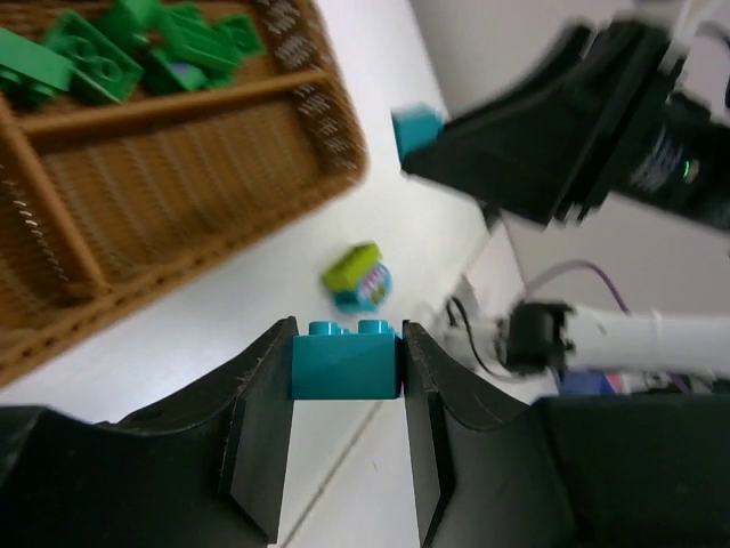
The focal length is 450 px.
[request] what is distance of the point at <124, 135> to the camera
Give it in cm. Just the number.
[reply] 30.4
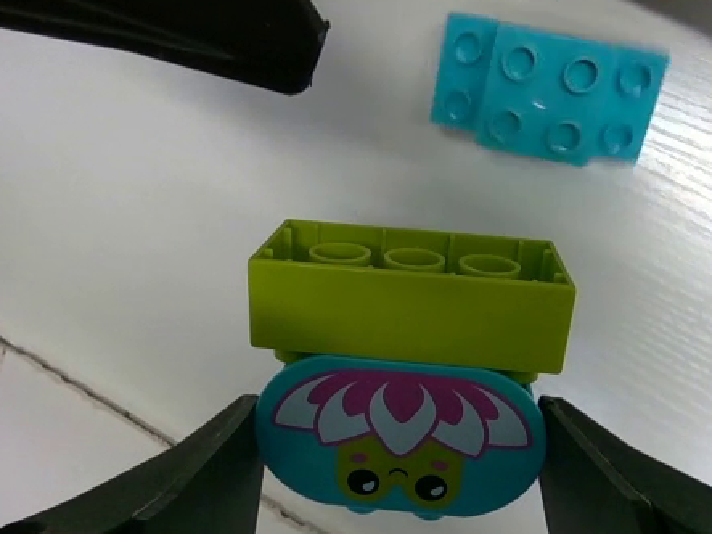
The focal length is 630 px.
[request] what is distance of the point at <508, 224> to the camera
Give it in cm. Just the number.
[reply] 21.8
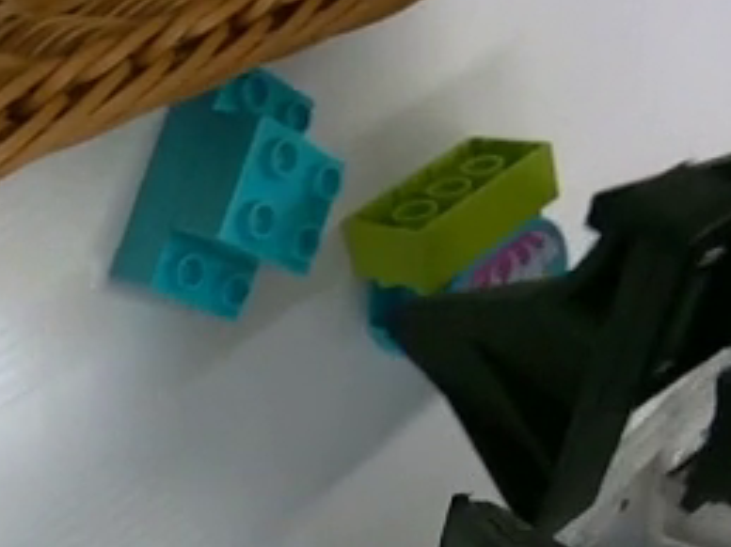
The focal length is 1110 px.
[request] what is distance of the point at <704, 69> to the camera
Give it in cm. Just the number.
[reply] 47.6
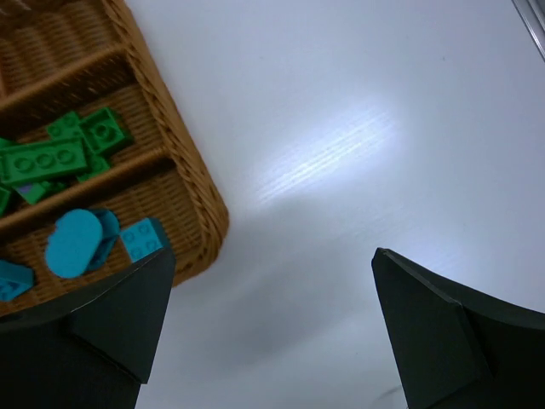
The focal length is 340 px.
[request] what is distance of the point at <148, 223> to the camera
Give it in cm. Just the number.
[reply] 30.0
